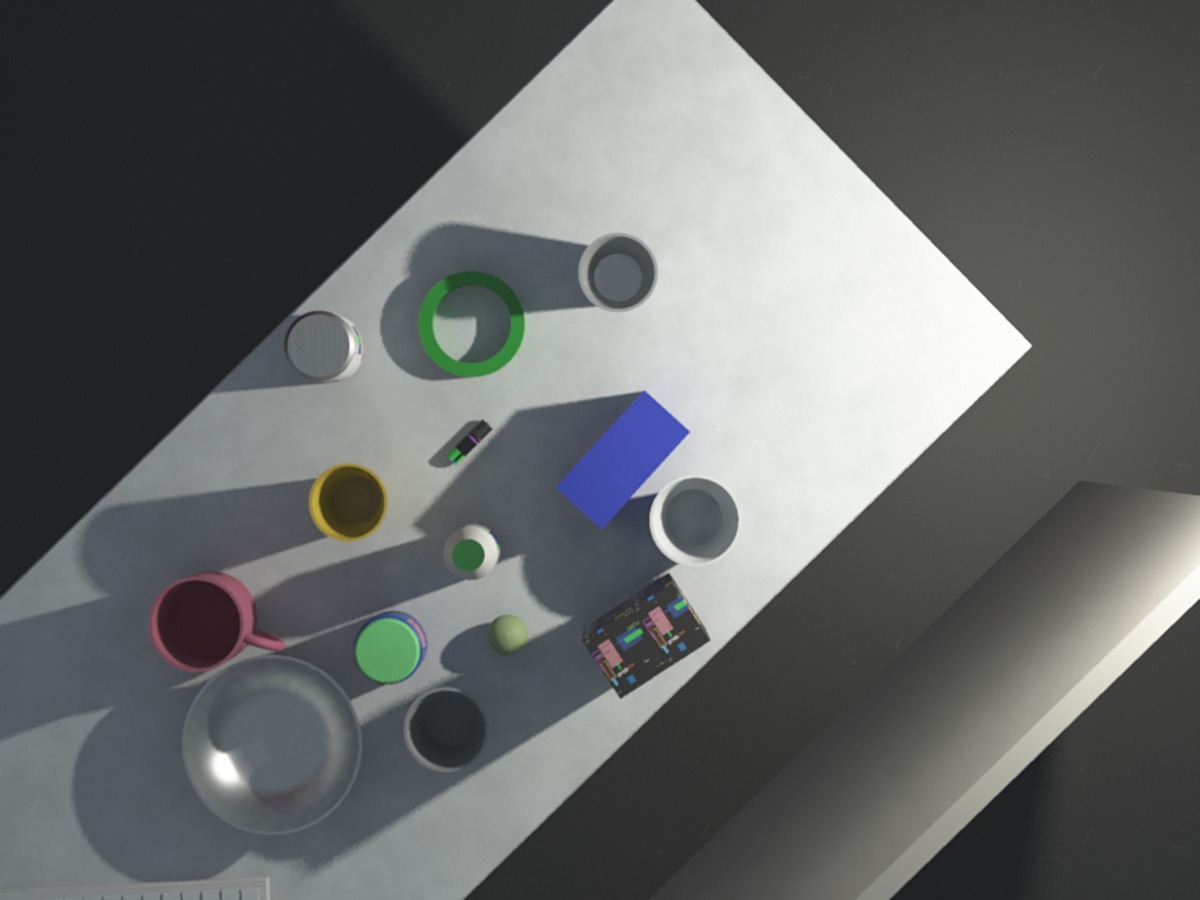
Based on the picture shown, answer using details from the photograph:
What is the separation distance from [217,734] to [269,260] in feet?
2.946

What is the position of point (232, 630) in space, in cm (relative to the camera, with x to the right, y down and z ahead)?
(-35.6, 17.5, 306.5)

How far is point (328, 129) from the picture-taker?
149.59 inches

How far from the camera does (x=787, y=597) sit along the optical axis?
12.475 feet

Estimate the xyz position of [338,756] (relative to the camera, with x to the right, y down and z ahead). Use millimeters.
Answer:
(-252, 295, 3052)

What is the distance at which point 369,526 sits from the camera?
3.007 m

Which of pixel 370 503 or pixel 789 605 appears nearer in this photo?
pixel 370 503

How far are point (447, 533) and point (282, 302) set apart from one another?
81.2 centimetres

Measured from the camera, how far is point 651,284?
296.9cm

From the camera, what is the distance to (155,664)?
3070 millimetres

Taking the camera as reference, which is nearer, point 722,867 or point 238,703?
point 238,703

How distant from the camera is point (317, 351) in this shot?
115.93 inches

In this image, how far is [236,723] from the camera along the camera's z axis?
3065 millimetres

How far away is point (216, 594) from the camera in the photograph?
306.5cm

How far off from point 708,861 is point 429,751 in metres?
0.727

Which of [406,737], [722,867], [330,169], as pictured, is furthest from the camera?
[330,169]

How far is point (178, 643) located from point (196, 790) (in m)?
0.147
